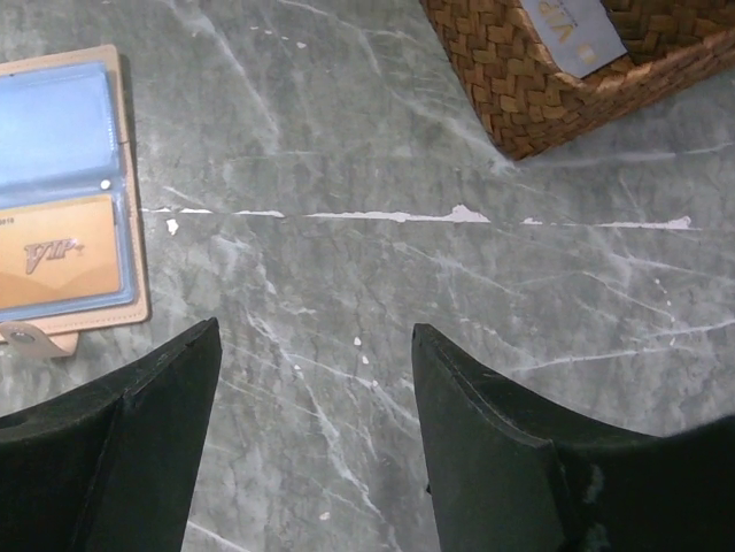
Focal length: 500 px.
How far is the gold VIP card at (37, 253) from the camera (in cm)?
28.1
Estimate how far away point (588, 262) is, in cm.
27.4
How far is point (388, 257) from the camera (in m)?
0.276
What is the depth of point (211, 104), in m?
0.287
